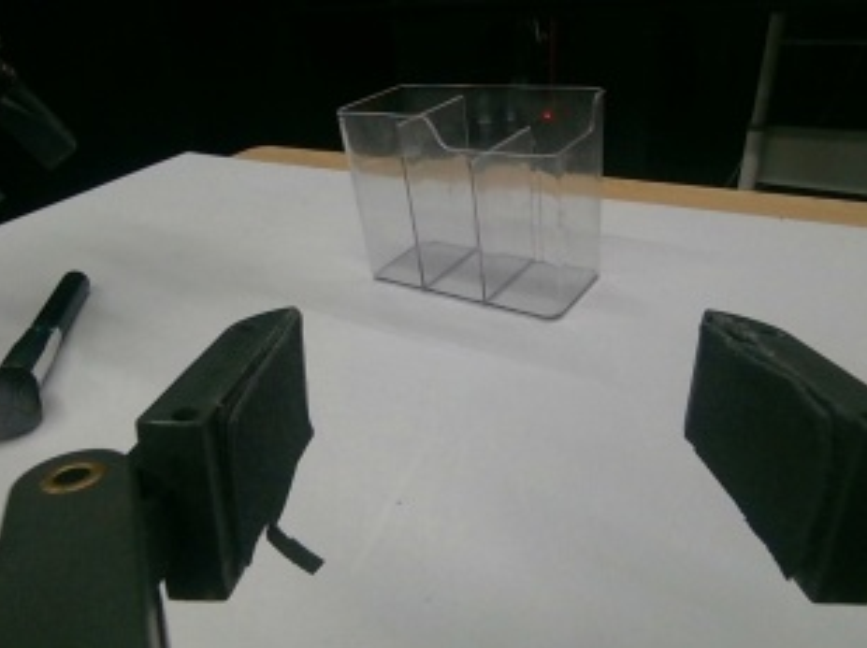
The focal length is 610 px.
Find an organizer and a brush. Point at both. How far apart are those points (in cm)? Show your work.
Organizer: pixel (475, 197), depth: about 29.5 cm
Brush: pixel (23, 363), depth: about 30.2 cm
Offset in the image plane: about 23.9 cm
Depth offset = 30.2 - 29.5 = 0.7 cm
Total distance = sqrt(offset in the image plane^2 + depth offset^2) = sqrt(23.9^2 + 0.7^2) = 23.9 cm
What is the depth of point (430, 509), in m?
0.221
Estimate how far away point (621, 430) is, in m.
0.243
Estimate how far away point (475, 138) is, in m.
0.345
